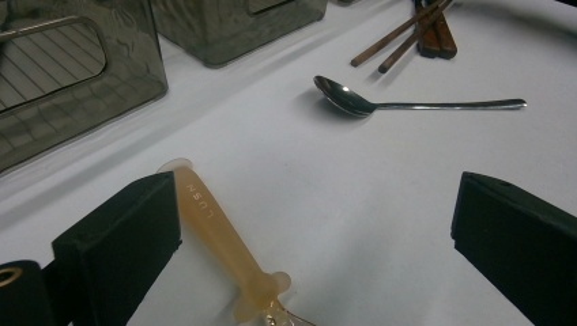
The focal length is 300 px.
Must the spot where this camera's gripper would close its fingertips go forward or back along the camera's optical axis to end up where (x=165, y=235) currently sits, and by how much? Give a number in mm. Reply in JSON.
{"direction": "back", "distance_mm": 31}

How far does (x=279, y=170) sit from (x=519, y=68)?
279 millimetres

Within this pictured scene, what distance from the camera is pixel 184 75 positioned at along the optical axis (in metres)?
0.217

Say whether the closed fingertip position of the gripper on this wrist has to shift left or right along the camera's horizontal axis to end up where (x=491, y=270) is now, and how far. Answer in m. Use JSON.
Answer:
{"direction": "right", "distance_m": 0.043}

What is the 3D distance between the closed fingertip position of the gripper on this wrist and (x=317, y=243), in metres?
0.047

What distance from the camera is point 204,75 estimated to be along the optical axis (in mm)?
220

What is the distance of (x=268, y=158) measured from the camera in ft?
0.583

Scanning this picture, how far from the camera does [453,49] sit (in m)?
0.275

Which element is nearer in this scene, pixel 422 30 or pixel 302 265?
pixel 302 265

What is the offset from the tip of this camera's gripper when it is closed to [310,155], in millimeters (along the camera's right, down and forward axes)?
(4, -12, 70)

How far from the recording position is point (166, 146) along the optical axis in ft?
0.571

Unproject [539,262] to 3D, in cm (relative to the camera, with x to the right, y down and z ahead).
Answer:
(5.4, 2.2, 6.3)

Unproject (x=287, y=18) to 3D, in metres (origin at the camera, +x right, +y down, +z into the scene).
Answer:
(-0.001, -0.126, 0.256)

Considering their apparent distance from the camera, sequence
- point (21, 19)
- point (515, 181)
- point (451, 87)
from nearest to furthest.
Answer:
point (21, 19)
point (515, 181)
point (451, 87)

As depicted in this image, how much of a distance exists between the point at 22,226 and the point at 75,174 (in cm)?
3.2

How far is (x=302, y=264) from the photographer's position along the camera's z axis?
140 mm

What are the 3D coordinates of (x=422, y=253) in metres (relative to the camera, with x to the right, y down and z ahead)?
(0.069, 0.046, 0.151)

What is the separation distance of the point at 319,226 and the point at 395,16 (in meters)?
0.286

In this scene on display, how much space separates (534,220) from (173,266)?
0.424 feet

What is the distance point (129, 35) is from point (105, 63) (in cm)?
2.0

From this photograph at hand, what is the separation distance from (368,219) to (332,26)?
0.708 ft

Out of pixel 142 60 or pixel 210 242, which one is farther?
pixel 142 60

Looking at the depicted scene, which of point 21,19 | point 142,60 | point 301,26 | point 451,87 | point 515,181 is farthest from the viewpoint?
point 301,26

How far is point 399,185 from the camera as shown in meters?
0.177

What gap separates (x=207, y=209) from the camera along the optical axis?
0.135m

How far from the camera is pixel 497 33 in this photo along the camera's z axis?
339 mm
